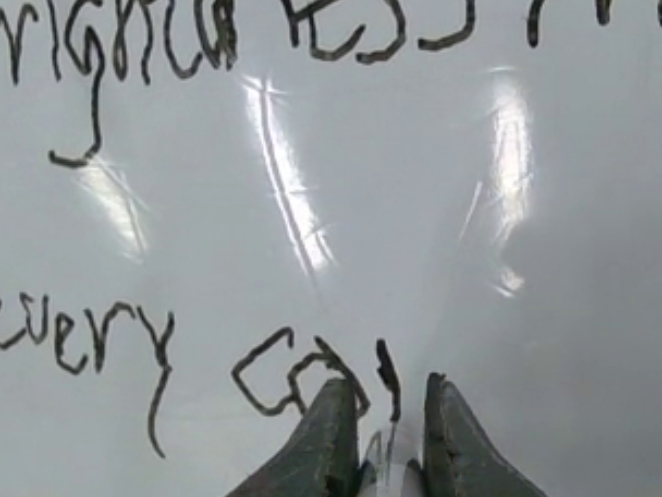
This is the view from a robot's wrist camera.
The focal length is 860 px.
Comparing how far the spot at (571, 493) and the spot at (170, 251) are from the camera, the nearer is the spot at (571, 493).
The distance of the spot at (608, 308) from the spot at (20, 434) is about 19.2 cm.
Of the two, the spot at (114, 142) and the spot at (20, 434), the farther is the spot at (20, 434).
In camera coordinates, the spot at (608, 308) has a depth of 17.7 cm.
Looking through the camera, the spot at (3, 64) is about 24.0 cm away.
